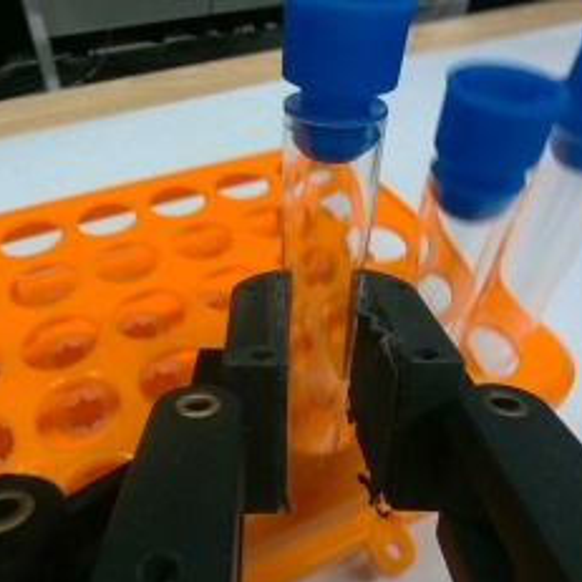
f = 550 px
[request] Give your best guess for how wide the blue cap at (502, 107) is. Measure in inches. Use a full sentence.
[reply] The blue cap at (502, 107) measures 0.6 in across.
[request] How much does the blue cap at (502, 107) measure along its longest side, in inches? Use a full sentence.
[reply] The longest visible dimension of the blue cap at (502, 107) is 0.9 in.
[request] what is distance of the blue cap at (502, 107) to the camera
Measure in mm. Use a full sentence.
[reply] The camera sees the blue cap at (502, 107) at a depth of 71 mm.
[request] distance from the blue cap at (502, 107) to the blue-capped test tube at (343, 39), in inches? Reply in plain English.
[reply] Straight-line distance, the blue cap at (502, 107) to the blue-capped test tube at (343, 39): 1.1 in.
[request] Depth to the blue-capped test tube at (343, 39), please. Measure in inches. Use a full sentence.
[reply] From the viewpoint of this photo, the blue-capped test tube at (343, 39) is 2.2 in away.
